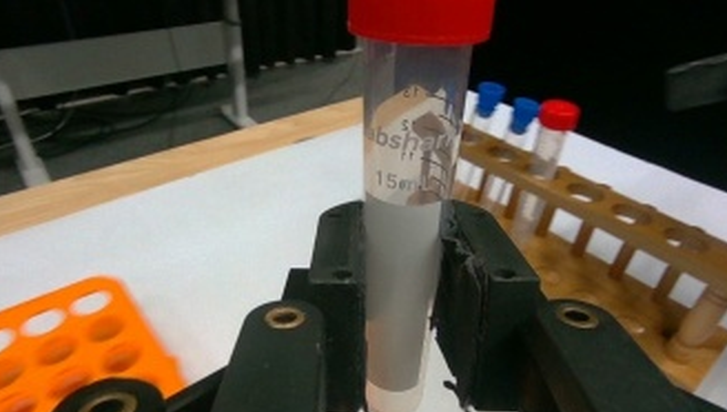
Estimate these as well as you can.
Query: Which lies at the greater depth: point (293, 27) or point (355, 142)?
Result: point (293, 27)
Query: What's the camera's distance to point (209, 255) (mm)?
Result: 353 millimeters
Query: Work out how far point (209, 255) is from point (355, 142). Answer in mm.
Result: 224 millimeters
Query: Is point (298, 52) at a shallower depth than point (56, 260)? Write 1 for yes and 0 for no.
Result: 0
